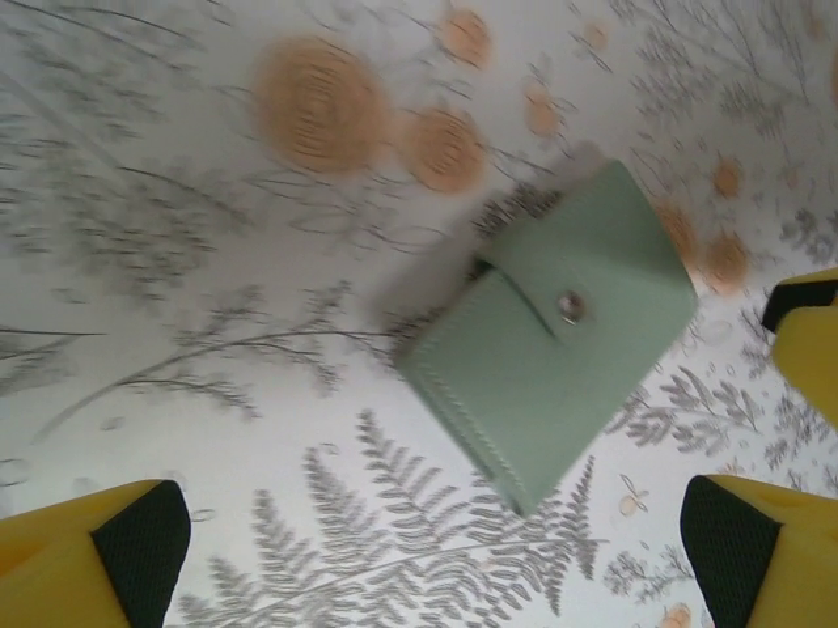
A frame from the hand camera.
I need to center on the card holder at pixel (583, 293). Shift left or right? right
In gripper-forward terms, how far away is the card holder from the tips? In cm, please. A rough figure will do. 8 centimeters
